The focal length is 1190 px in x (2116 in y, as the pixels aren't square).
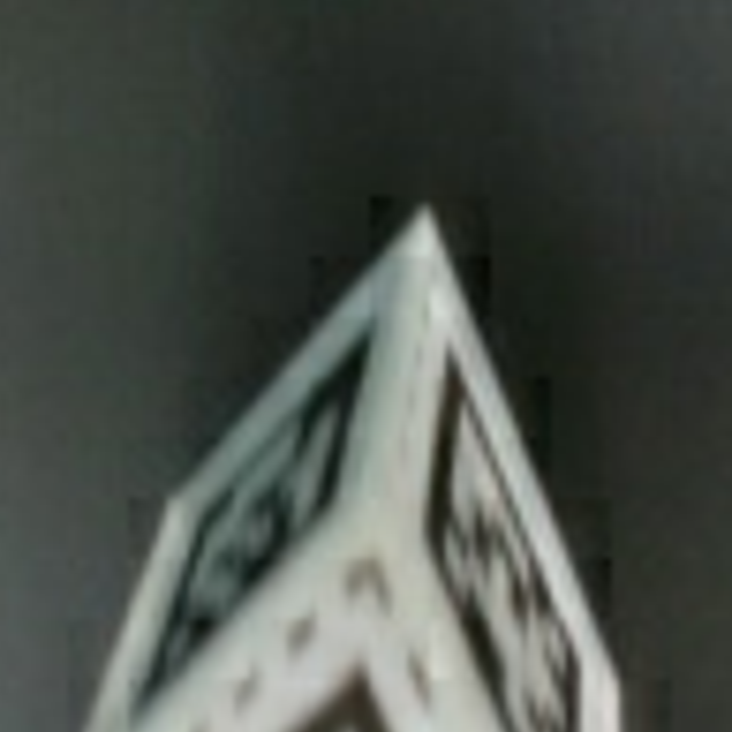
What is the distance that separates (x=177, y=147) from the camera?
0.105 m

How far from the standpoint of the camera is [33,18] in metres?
0.104

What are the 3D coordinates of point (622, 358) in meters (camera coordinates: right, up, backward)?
(0.022, 0.000, -0.105)

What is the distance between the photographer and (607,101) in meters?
0.100

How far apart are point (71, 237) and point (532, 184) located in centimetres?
4.1

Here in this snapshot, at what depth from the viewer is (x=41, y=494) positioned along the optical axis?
0.113m

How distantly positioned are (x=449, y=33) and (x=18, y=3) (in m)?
0.038

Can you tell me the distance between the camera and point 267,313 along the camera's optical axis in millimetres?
108

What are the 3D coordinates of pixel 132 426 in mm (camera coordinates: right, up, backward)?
(-22, -3, -111)

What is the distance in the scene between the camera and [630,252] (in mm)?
103

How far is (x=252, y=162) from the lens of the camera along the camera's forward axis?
0.343 feet

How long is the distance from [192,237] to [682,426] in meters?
0.044

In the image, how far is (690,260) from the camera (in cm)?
10.2

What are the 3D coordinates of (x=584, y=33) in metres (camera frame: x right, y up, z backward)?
(0.018, 0.015, -0.099)

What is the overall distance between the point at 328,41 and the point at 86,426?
31 millimetres

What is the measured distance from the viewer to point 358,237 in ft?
0.347

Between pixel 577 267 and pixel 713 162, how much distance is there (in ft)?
0.040
